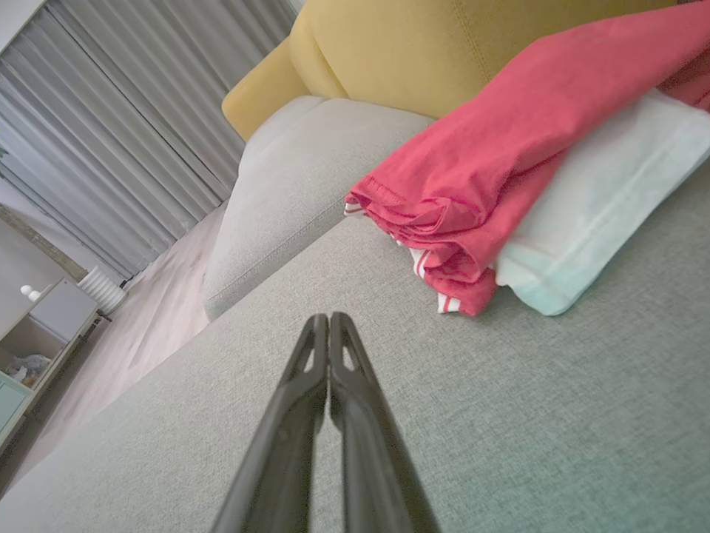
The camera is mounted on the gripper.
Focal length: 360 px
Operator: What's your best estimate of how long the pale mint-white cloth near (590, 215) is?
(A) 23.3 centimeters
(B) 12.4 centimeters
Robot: (B) 12.4 centimeters
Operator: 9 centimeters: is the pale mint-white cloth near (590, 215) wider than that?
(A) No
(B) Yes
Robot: (A) No
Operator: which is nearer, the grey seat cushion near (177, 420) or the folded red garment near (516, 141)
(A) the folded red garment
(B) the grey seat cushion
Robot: (A) the folded red garment
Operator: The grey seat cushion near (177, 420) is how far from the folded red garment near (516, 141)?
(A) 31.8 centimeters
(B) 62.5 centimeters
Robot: (A) 31.8 centimeters
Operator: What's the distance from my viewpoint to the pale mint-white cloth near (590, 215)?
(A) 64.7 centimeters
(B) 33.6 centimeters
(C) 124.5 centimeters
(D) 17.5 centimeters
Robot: (D) 17.5 centimeters
